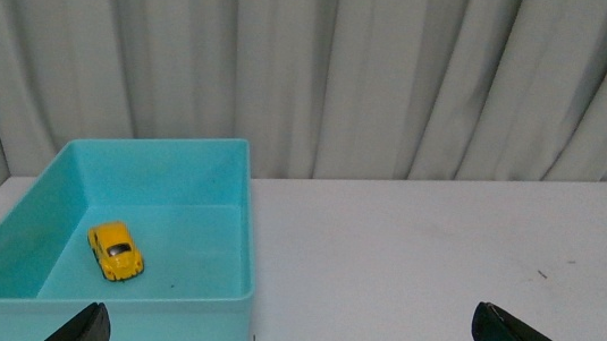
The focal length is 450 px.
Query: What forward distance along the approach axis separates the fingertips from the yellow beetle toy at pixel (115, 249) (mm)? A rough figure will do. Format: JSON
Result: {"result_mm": 323}
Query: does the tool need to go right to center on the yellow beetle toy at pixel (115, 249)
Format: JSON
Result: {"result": false}
